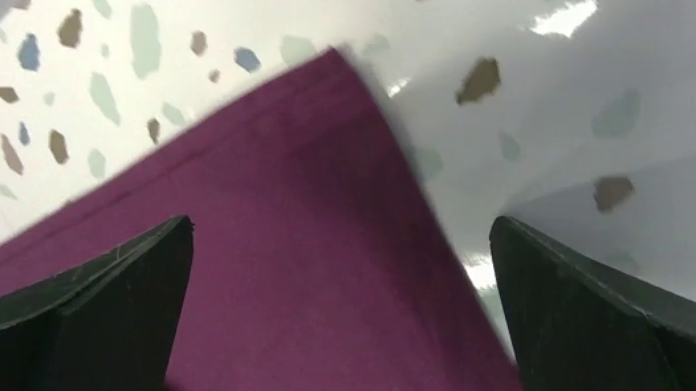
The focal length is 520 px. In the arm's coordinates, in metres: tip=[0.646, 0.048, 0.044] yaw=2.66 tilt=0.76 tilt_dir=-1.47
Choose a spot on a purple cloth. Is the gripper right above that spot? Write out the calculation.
Purple cloth: pixel (337, 351)
Where the gripper would land: (372, 207)
Gap right in the image: about -0.016 m
Gap up in the image: about -0.060 m
Image right, in the arm's axes = (cos(yaw), sin(yaw)) = (cos(2.66), sin(2.66)) = (-0.886, 0.463)
Image up, in the arm's axes = (-sin(yaw), cos(yaw)) = (-0.463, -0.886)
Move = gap right * image right + gap up * image up = -0.016 * (-0.886, 0.463) + (-0.060) * (-0.463, -0.886) = (0.042, 0.046) m
Target = tip + move = (0.646, 0.048) + (0.042, 0.046) = (0.688, 0.094) m
Length of the move = sqrt(0.042^2 + 0.046^2) = 0.062 m
Lined up (within 0.02 m)? 0.062 >= 0.02, so no
